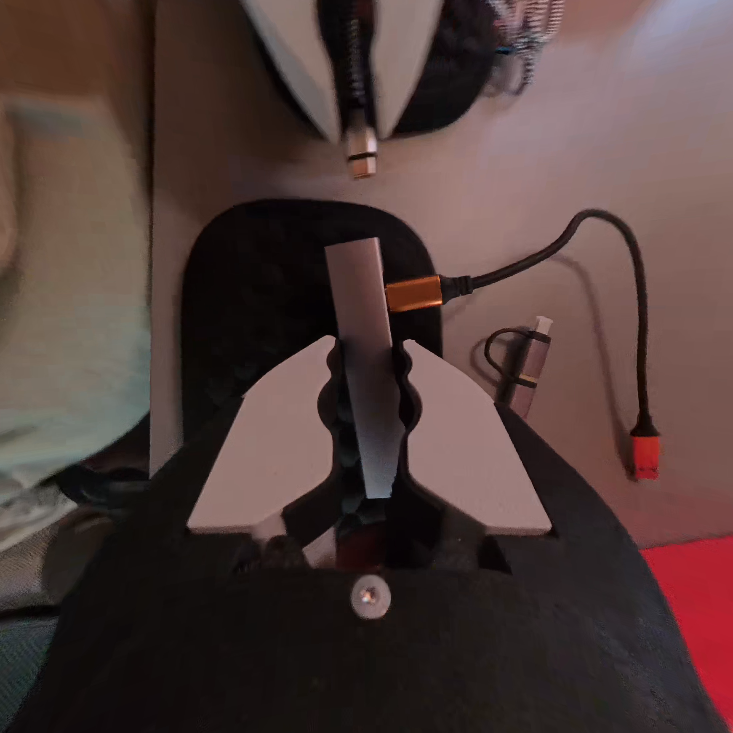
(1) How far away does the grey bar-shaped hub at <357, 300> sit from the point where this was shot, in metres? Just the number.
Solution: 0.132
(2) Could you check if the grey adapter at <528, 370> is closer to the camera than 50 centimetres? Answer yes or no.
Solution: Yes.
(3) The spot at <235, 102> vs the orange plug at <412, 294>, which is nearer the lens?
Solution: orange plug at <412, 294>
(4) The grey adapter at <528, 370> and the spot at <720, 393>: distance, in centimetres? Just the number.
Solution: 15.4
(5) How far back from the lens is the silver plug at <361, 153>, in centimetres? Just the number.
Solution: 12.1
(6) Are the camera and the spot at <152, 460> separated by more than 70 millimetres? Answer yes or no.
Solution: Yes.
